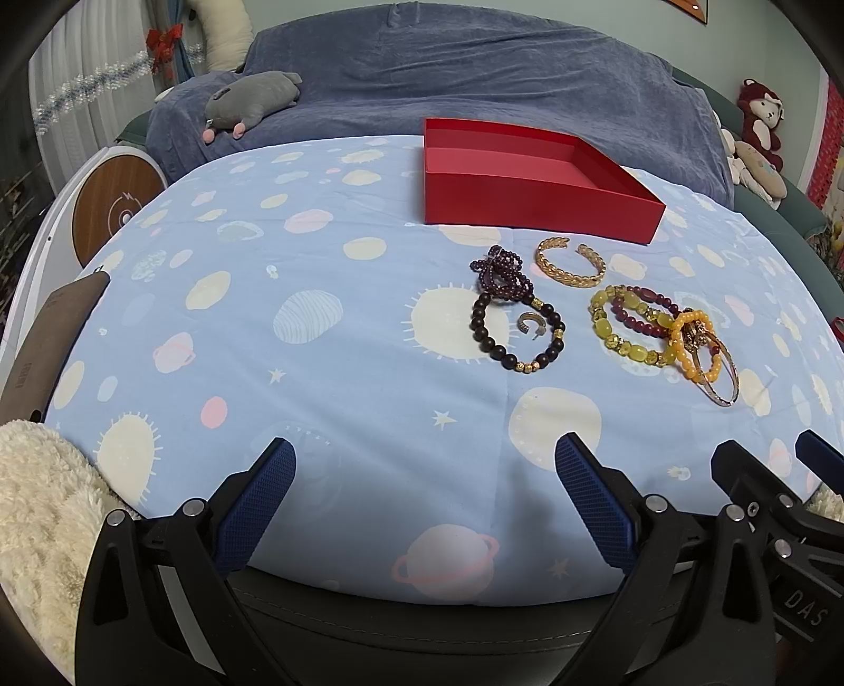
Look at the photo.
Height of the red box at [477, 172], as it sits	5 centimetres
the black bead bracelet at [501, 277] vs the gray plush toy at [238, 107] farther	the gray plush toy
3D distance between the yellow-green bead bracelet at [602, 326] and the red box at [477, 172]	26 centimetres
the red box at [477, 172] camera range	35 centimetres
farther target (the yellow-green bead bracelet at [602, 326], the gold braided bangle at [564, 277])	the gold braided bangle
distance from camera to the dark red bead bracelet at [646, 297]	21 centimetres
